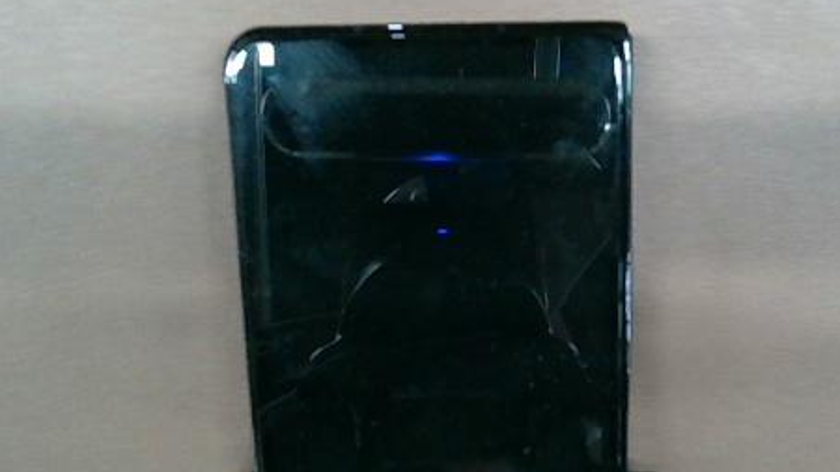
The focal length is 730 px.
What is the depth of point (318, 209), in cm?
12.8
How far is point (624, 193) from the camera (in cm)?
13.0
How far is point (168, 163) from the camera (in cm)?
13.2
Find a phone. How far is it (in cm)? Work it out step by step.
Pixel: (435, 172)
Endpoints: (247, 344), (628, 342)
Span in pixels = √((628 − 247)² + (344 − 342)²) = 381 px
Physical span ≈ 7.0 cm
Distance = focal length × physical span / span in pixels = 730 × 7.0 / 381 = 13.4 cm
